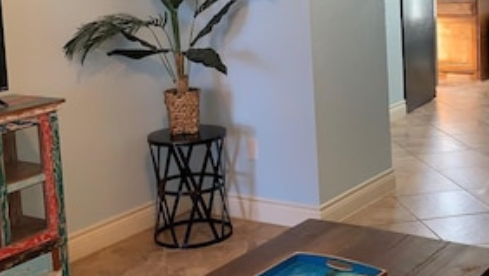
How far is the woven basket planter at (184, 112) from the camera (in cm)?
397.7
